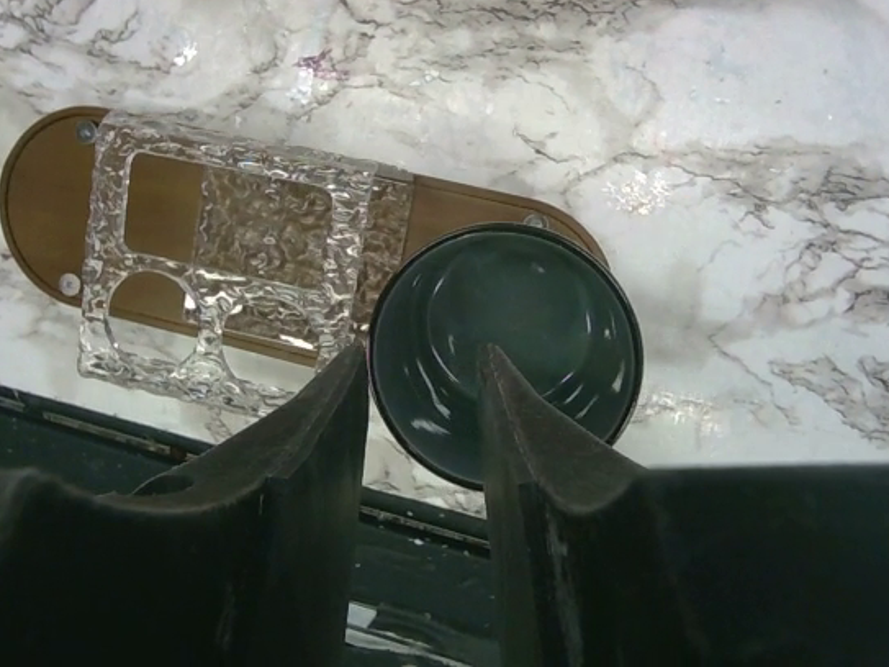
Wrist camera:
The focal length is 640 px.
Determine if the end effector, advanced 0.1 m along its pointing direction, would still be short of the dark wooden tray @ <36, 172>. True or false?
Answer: True
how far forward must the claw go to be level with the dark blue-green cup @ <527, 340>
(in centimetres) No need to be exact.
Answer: 9 cm
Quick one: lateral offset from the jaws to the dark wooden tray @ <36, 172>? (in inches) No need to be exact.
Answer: Left 8 in
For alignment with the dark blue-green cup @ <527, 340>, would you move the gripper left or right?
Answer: Right
